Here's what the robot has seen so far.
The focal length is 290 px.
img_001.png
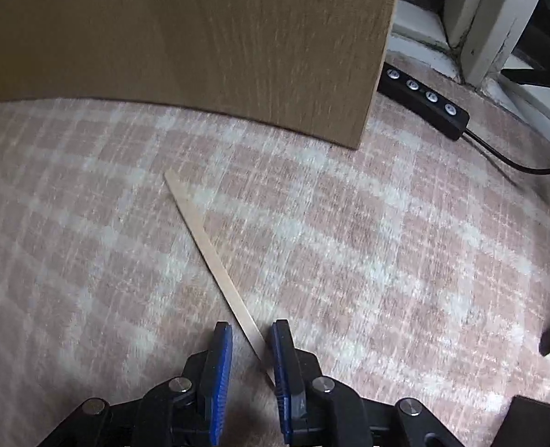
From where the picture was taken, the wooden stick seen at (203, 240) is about 14.2 cm away.
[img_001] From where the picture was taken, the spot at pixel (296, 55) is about 11.5 cm away.
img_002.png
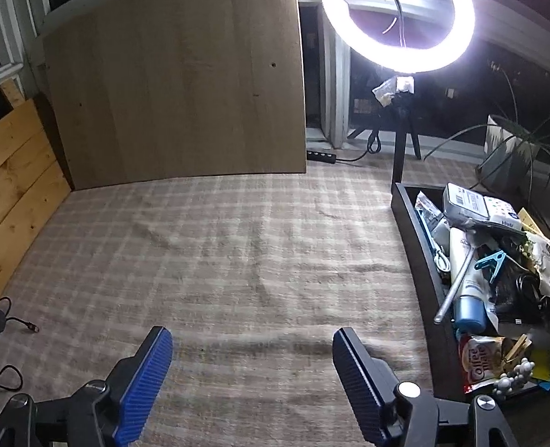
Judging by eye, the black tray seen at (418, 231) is 35.2 cm from the camera.
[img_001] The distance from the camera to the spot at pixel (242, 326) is 12.6 cm.
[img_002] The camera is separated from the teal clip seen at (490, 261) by 25.8 cm.
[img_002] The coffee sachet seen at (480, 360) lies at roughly 20.7 cm from the camera.
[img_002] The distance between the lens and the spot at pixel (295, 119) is 49.6 cm.
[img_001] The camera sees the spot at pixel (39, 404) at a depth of 11.5 cm.
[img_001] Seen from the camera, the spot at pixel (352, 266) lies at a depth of 13.2 cm.
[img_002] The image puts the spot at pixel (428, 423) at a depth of 5.2 cm.
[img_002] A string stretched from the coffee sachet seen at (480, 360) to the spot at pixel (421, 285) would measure 12.5 cm.
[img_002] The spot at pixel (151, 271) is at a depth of 37.0 cm.
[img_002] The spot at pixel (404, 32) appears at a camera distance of 37.4 cm.
